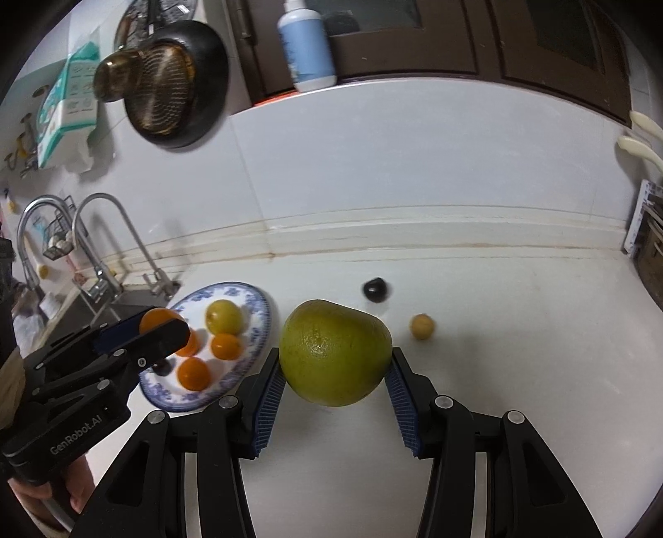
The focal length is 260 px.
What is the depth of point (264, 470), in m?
0.175
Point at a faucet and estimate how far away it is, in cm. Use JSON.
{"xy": [164, 284], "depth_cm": 41.9}
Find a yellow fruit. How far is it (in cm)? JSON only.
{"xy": [222, 314], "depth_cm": 27.9}
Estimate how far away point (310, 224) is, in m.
0.395
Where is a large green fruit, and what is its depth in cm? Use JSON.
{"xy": [335, 350], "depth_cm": 9.0}
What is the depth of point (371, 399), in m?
0.215
